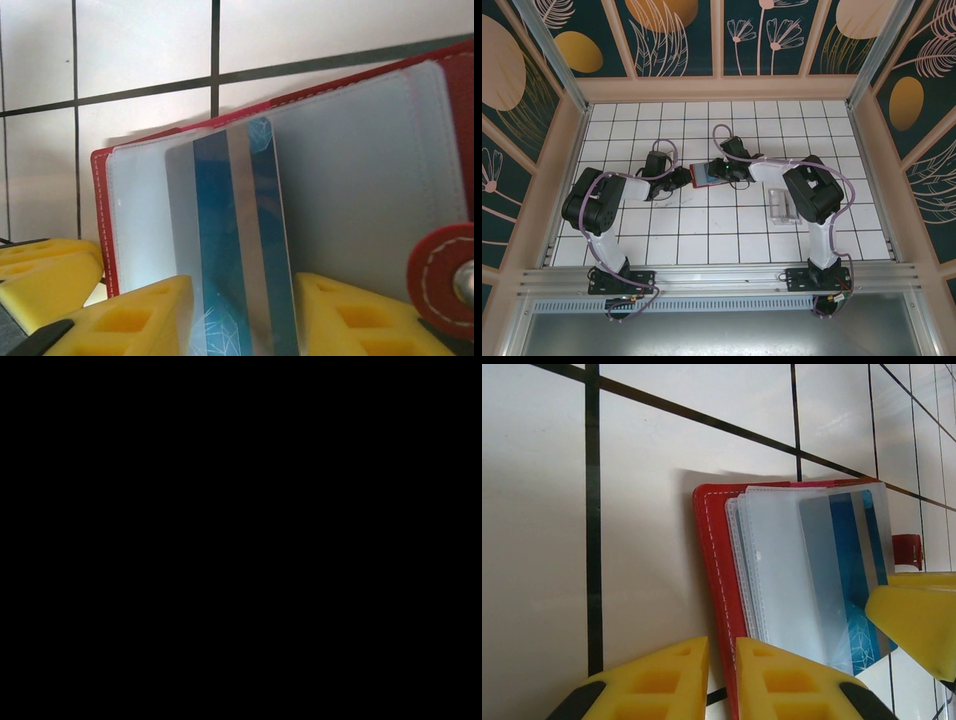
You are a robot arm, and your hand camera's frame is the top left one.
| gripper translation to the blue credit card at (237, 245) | 0.2 centimeters to the left, 1.4 centimeters up and 0.4 centimeters forward. |
